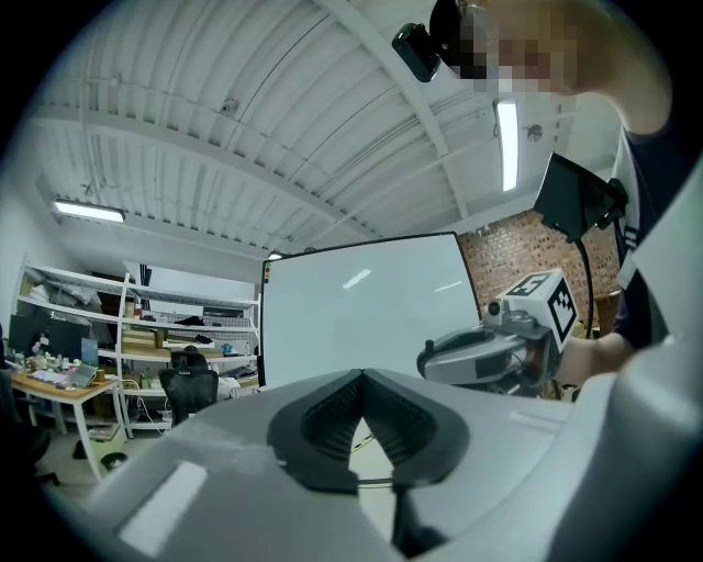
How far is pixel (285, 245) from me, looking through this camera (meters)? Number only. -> 2.69
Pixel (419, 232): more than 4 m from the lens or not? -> no
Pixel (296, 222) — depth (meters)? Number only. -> 2.24
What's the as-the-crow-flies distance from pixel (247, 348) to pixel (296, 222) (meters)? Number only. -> 2.10
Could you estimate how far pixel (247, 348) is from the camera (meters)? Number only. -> 2.28
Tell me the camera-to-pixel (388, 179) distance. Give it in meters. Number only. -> 1.72
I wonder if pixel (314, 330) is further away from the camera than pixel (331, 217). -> no
